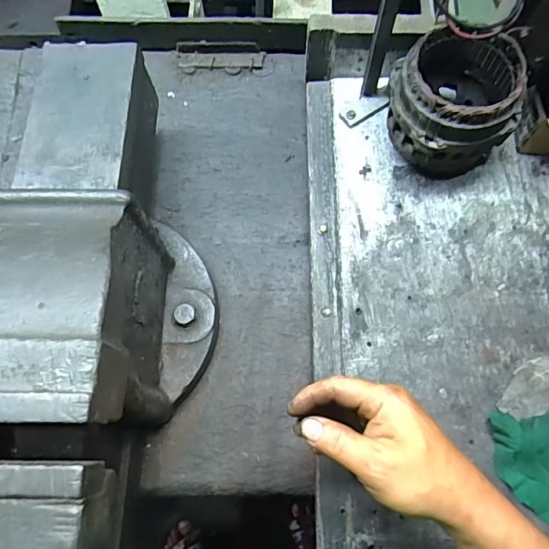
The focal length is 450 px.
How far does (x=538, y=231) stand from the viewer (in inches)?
20.94

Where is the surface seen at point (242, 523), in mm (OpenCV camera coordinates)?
(-84, 655, 1186)

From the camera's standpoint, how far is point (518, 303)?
50.7 cm

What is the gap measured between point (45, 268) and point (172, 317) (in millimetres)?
210

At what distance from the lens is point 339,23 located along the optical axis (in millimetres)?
544

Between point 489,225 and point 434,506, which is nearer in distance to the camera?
point 434,506

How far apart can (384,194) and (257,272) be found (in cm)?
18.3

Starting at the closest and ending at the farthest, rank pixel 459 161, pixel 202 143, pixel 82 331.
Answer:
pixel 82 331 < pixel 459 161 < pixel 202 143

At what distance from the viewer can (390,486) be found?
304 mm

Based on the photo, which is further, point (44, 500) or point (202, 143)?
point (202, 143)

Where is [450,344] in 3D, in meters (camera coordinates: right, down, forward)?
(0.192, 0.077, 0.492)

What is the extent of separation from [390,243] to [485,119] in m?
0.161

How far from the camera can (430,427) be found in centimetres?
32.2

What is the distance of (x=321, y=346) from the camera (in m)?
0.501

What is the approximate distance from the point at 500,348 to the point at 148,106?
1.581 feet

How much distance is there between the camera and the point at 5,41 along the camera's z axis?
0.867 meters

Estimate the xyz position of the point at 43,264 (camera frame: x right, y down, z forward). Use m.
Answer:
(-0.150, -0.006, 0.294)

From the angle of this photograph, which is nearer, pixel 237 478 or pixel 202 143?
pixel 237 478

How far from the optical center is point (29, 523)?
22.5 cm

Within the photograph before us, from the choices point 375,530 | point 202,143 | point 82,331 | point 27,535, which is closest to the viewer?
point 27,535

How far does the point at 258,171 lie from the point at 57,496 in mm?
462

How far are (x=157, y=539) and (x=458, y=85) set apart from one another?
4.050 feet

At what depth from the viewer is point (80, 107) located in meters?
0.451
